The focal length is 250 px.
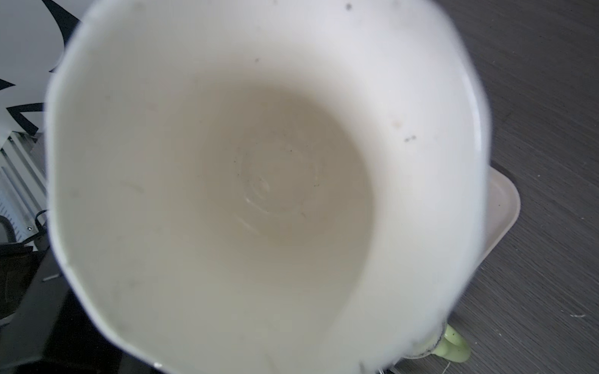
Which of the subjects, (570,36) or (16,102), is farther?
(16,102)

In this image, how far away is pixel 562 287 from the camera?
0.27 m

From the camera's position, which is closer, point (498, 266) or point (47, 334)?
point (47, 334)

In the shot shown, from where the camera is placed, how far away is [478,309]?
0.946 feet

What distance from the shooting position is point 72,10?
459mm

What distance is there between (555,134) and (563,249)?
114 mm

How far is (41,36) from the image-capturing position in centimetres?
44.6

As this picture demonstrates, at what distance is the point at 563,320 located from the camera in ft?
0.89

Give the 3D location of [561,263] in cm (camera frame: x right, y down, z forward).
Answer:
(27.0, 7.4, 27.7)

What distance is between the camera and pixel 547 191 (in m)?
0.28

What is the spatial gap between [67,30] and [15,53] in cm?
9.3

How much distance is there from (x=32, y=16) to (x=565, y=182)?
31.99 inches

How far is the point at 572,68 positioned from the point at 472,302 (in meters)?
0.26

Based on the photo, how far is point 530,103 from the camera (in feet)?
0.97

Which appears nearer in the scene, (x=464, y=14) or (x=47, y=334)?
(x=47, y=334)

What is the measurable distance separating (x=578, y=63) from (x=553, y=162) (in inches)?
4.14

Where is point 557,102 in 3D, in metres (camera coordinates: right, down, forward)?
(0.281, -0.087, 0.292)

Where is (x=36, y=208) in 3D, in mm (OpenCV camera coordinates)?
(-497, 37, 456)

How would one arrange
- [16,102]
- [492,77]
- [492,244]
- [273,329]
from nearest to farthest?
[273,329] < [492,244] < [492,77] < [16,102]

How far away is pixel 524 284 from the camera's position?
28.1cm

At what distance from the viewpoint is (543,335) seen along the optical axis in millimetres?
274

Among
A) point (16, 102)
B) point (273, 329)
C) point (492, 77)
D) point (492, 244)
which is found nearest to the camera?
point (273, 329)

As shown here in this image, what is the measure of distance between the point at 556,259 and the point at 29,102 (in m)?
0.87
